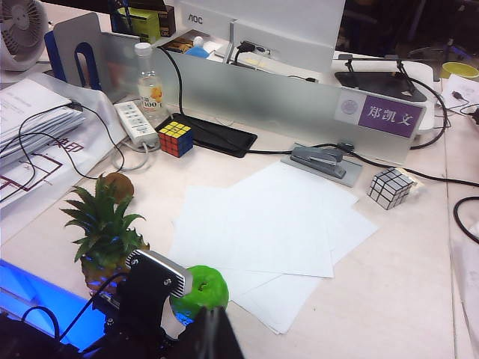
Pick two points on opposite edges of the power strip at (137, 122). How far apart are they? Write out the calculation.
Physical span ~ 6.1 cm
Edge pixels: (125, 130), (145, 118)
Span in the image = sqrt((145 - 125)**2 + (130 - 118)**2) = 23 px
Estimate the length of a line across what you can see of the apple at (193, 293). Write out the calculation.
Physical span ~ 7.5 cm
Edge pixels: (170, 304), (223, 280)
Span in the image = sqrt((223 - 170)**2 + (304 - 280)**2) = 58 px
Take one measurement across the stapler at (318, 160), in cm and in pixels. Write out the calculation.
Physical span ~ 5.2 cm
Edge pixels: (316, 169), (323, 149)
Span in the image = sqrt((323 - 316)**2 + (169 - 149)**2) = 21 px
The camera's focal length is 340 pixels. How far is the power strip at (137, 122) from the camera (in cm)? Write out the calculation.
Depth = focal length * physical span / span in the image = 340 * 6.1 / 23 = 90.2 cm
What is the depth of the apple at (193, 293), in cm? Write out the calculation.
Depth = focal length * physical span / span in the image = 340 * 7.5 / 58 = 44.0 cm
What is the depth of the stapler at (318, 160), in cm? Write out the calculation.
Depth = focal length * physical span / span in the image = 340 * 5.2 / 21 = 84.2 cm
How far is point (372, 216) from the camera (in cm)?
71.8
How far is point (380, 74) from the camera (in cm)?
109.9
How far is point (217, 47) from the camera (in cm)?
128.7
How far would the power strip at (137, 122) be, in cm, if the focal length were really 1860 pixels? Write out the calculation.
Depth = focal length * physical span / span in the image = 1860 * 6.1 / 23 = 493.3 cm
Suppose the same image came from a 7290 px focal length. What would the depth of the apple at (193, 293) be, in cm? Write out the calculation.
Depth = focal length * physical span / span in the image = 7290 * 7.5 / 58 = 942.7 cm
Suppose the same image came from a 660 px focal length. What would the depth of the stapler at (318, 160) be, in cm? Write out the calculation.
Depth = focal length * physical span / span in the image = 660 * 5.2 / 21 = 163.4 cm
